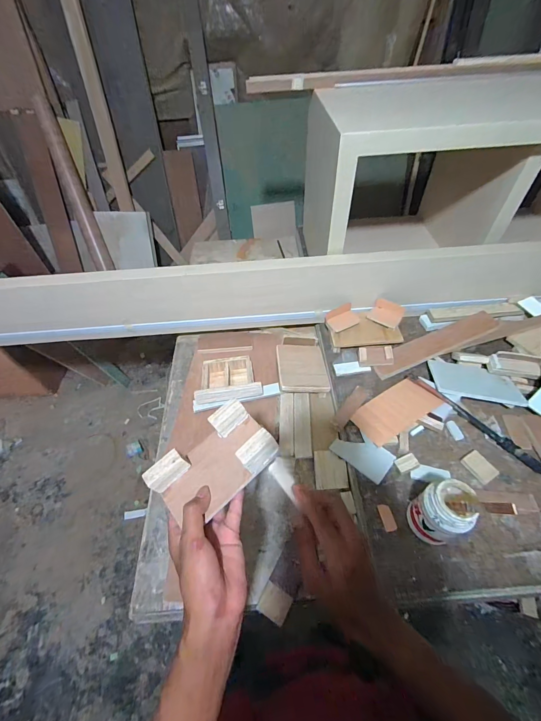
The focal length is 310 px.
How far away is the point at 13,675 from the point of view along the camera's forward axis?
110.9 centimetres

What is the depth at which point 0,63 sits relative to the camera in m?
1.568

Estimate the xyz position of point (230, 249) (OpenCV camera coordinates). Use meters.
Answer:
(-0.163, -0.451, 1.268)

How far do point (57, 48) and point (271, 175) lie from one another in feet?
3.926

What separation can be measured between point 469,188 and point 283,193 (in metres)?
1.207

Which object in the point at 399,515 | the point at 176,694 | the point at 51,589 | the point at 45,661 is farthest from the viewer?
the point at 51,589

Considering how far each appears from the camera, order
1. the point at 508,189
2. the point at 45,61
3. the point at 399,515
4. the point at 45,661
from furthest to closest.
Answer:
the point at 45,61
the point at 45,661
the point at 508,189
the point at 399,515

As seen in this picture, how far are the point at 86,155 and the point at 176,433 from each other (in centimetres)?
186.4

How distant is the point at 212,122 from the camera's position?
5.733 feet

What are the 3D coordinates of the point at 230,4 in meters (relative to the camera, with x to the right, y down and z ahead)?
(-0.209, -1.846, 1.621)

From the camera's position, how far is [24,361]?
1.627m

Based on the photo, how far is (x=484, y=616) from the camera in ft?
3.634

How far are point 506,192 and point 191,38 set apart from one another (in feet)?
6.123

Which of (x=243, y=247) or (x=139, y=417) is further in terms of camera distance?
(x=139, y=417)

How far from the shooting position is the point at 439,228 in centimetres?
108.5

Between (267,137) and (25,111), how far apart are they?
4.247 ft

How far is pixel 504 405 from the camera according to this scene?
2.288 ft

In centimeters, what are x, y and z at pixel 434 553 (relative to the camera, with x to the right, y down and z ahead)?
(28.5, 33.5, 54.3)

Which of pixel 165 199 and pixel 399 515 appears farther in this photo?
pixel 165 199

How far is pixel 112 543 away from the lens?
1310mm

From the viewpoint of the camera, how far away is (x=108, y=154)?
1753 mm

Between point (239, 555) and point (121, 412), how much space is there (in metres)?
1.612

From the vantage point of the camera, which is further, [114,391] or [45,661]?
[114,391]
